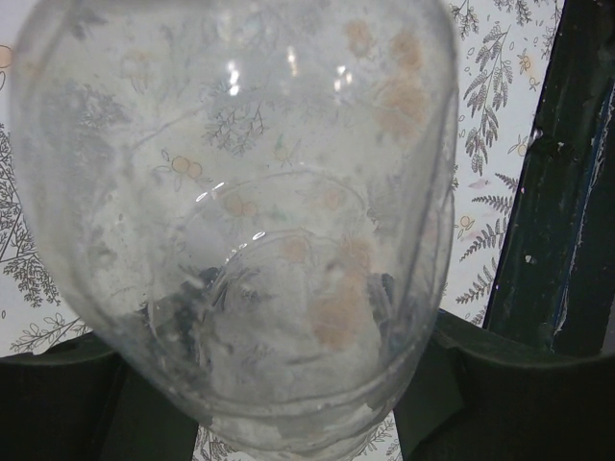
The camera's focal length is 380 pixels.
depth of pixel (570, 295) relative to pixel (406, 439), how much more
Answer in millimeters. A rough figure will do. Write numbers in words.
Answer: one hundred ninety-two millimetres
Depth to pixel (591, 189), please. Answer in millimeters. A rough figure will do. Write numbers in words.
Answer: two hundred ninety-nine millimetres
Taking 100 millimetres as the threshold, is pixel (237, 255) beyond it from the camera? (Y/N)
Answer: Y
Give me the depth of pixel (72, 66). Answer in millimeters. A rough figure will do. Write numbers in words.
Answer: one hundred ninety-six millimetres
